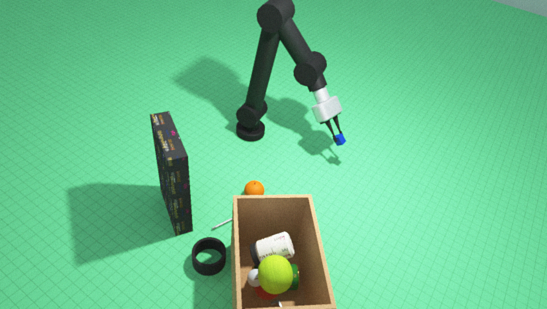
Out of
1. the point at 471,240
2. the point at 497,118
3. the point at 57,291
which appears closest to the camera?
the point at 57,291

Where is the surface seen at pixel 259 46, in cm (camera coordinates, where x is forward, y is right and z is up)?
(120.0, -4.3, 33.6)

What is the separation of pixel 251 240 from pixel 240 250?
0.04 m

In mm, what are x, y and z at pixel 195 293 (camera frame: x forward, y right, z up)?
(1005, -201, -360)

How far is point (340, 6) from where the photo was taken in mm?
2462

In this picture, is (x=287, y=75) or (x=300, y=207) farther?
(x=287, y=75)

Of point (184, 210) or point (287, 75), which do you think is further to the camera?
point (287, 75)

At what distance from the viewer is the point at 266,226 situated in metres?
1.06

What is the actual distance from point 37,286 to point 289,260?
0.65 metres

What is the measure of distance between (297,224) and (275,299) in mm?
201

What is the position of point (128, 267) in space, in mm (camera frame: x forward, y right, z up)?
(1037, -388, -302)

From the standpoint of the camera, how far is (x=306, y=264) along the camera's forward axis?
1.01 meters

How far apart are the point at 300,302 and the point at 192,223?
370 millimetres

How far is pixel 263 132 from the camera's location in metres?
1.45

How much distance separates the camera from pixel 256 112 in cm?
136.9

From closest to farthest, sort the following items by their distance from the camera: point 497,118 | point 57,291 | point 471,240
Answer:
point 57,291
point 471,240
point 497,118

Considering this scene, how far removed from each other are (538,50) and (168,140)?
92.00 inches

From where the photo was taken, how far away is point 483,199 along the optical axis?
53.47 inches

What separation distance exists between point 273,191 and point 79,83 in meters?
0.96

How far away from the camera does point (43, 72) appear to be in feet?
5.35

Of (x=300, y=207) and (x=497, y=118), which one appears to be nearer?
(x=300, y=207)

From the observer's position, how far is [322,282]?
859mm

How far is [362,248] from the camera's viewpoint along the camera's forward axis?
45.60 inches
